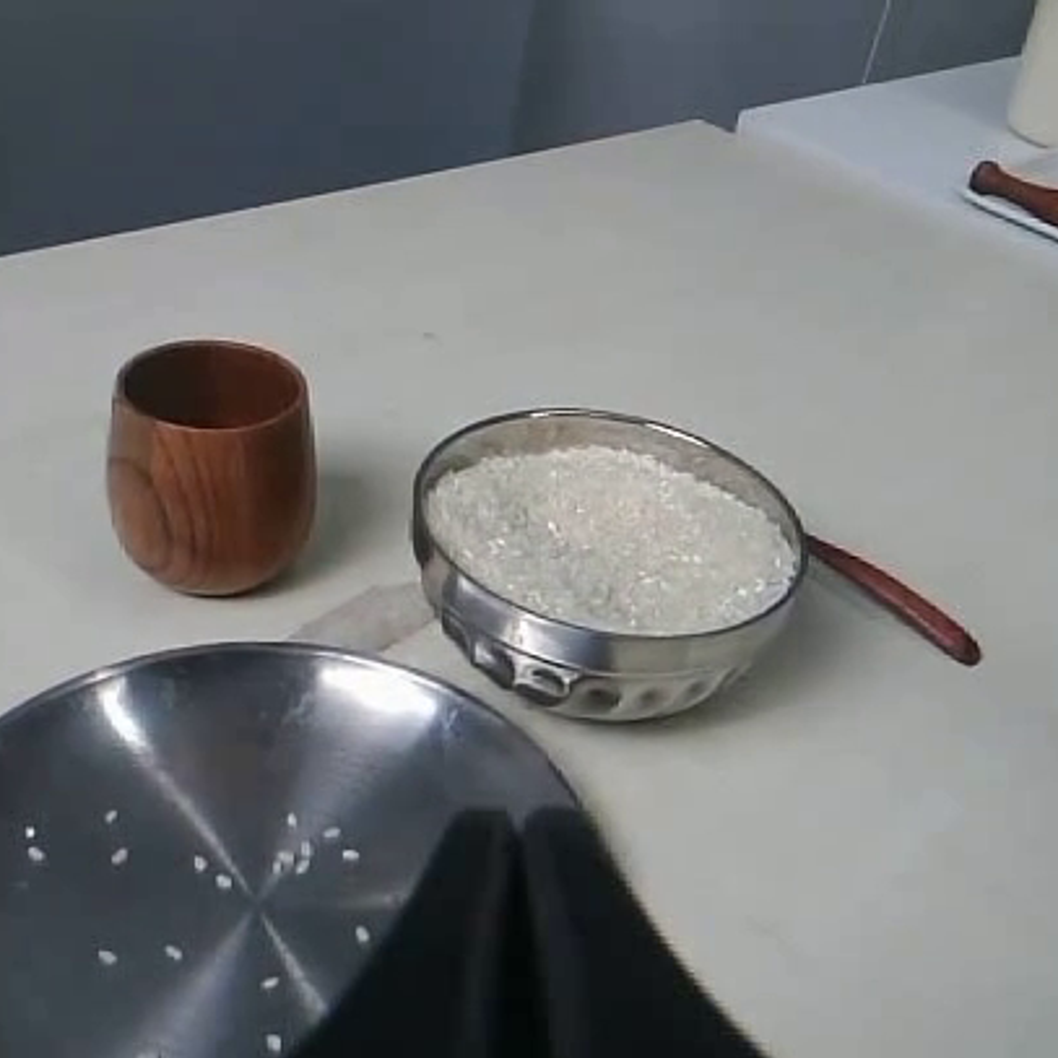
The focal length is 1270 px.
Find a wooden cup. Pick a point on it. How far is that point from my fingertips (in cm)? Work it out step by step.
Where the fingertips would meet: pixel (520, 907), depth ≈ 12.0 cm
Wooden cup: pixel (209, 435), depth ≈ 42.8 cm
Forward = object depth - fingertip depth = 42.8 - 12.0 = 30.8 cm
Right of the fingertips ≈ -10.0 cm
Down from the fingertips ≈ -7.6 cm
Straight-line distance = √(forward² + right² + down²) = √(30.8² + (-10.0)² + (-7.6)²) = 33.3 cm
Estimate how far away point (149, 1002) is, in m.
0.341
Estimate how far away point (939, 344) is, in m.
0.752
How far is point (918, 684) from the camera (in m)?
0.492
